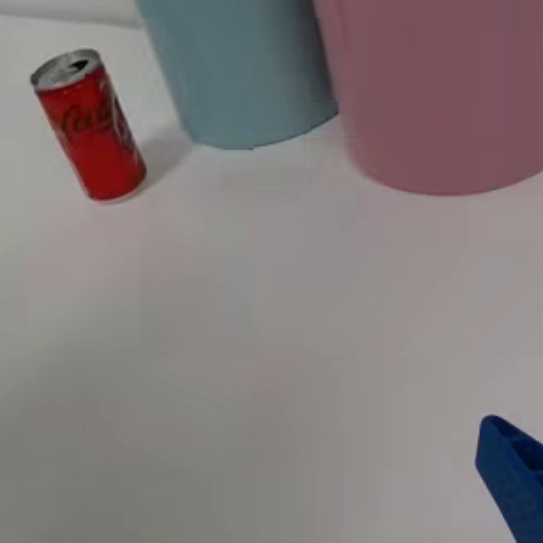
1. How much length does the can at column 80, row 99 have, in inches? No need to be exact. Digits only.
4
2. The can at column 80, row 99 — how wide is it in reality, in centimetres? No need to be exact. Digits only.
5
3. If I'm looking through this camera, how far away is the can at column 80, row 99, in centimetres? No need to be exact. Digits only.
47
